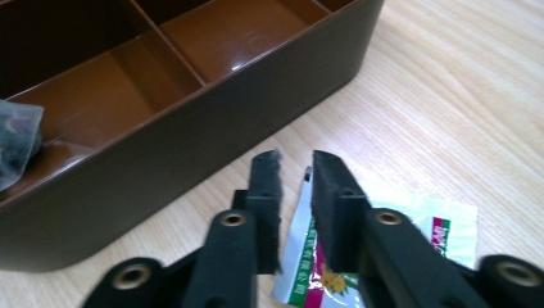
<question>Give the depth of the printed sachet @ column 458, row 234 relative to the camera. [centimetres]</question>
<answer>13.9 centimetres.</answer>
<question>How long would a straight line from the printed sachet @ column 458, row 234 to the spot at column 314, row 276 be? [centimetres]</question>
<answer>7.9 centimetres.</answer>
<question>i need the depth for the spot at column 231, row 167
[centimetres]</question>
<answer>15.8 centimetres.</answer>
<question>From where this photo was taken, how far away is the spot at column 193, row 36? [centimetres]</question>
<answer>20.0 centimetres.</answer>
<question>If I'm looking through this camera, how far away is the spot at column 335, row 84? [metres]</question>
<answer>0.170 metres.</answer>
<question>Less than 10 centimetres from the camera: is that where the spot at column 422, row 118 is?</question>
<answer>No.</answer>
